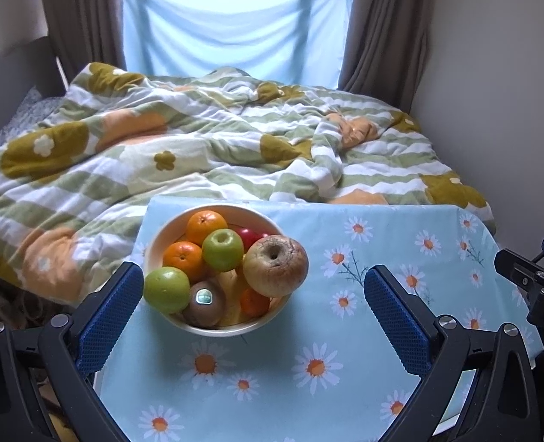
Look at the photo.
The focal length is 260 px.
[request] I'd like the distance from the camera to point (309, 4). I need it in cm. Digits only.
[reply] 107.5
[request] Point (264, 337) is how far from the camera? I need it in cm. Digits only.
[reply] 30.8
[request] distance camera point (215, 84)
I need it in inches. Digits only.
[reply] 42.7
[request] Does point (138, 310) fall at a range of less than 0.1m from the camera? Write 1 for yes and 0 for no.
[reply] 0
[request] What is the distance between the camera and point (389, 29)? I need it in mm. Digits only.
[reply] 1043
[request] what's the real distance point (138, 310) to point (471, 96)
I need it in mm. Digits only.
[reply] 1343
